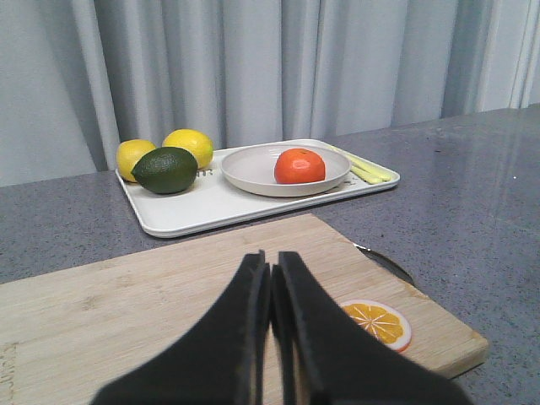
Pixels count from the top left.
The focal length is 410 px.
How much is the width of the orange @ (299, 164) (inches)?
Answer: Maybe 2.7 in.
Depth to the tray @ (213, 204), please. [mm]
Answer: 552 mm or so.
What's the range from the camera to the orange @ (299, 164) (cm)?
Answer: Looks like 54.8 cm.
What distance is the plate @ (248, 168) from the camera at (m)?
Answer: The depth is 0.688 m.
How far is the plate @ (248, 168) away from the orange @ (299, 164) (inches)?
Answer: Looks like 6.2 in.
